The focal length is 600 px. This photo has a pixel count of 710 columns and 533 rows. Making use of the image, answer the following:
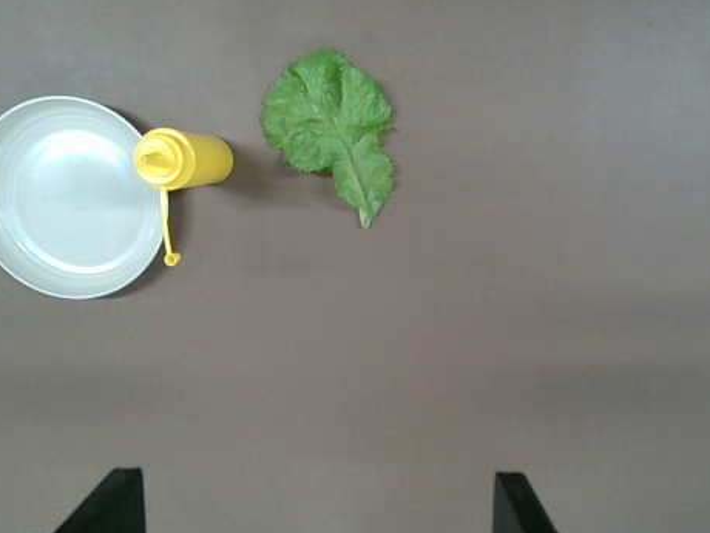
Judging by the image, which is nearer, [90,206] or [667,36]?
[667,36]

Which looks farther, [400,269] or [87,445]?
[87,445]

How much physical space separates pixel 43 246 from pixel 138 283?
0.104m

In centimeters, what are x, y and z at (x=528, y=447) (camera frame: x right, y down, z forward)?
(18.9, 19.7, 64.5)

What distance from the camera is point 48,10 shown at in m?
0.587

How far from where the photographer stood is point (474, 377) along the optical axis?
0.633m

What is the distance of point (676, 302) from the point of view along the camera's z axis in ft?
1.986

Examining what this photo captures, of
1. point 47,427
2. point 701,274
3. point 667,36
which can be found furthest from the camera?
point 47,427

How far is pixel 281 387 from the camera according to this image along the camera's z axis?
0.649 meters

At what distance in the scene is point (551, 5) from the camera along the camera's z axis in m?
0.559

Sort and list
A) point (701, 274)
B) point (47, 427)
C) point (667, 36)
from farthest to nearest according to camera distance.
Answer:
point (47, 427) > point (701, 274) > point (667, 36)

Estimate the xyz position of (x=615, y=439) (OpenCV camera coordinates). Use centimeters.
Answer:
(28.1, 18.7, 63.7)

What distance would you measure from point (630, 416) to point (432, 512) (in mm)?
240

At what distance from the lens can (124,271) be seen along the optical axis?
618mm

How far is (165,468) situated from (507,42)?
582mm

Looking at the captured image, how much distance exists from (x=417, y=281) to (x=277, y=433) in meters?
0.230

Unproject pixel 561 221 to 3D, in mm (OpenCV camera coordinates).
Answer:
(207, -45, 597)

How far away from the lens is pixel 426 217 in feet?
1.985

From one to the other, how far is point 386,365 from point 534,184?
0.790 ft

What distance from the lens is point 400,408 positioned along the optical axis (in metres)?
0.645

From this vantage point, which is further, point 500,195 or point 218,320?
point 218,320

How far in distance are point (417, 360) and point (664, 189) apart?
11.90 inches

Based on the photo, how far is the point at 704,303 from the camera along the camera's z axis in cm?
60.3
